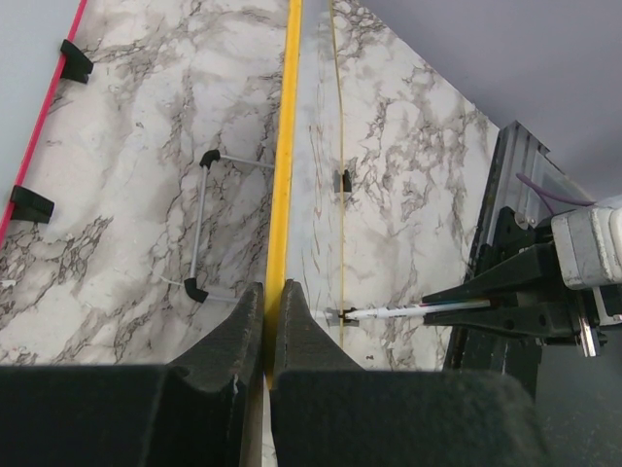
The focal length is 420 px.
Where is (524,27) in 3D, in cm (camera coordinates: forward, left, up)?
(65.8, -32.8, 31.7)

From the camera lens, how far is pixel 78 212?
34.5 centimetres

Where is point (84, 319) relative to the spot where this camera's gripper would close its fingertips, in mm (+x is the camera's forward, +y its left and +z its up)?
(169, 163, -46)

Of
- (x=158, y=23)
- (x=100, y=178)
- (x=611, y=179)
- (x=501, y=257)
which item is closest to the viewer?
(x=100, y=178)

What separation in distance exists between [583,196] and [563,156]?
0.304 ft

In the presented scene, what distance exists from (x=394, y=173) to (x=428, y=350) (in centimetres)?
23.1

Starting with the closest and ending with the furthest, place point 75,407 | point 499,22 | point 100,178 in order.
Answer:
1. point 75,407
2. point 100,178
3. point 499,22

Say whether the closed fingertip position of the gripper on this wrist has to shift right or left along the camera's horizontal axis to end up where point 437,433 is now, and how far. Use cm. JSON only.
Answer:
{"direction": "right", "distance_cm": 2.2}

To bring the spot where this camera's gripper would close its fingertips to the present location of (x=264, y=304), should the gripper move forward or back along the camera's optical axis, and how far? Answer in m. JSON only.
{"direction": "back", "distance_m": 0.028}

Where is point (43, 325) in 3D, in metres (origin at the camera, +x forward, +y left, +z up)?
(0.302, 0.199, -0.068)

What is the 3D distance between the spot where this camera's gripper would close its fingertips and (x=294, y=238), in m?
0.030

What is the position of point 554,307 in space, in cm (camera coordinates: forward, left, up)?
(27.1, -15.5, -4.8)

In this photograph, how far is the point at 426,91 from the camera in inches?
26.84

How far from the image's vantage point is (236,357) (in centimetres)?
8.0

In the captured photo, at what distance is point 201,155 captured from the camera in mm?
427

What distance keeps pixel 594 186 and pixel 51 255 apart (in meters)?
0.887

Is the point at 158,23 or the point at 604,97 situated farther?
the point at 604,97

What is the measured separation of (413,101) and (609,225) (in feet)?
1.557

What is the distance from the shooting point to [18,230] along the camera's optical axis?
318mm

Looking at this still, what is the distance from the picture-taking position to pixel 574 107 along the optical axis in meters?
0.716

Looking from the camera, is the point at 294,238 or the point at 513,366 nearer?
the point at 294,238

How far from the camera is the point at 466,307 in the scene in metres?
0.351

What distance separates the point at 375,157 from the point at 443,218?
5.00 inches

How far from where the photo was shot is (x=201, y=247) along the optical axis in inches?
15.35

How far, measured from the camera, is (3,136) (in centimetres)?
29.4

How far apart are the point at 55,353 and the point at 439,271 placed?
426 mm

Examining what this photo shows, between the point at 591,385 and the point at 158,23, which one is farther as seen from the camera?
the point at 591,385
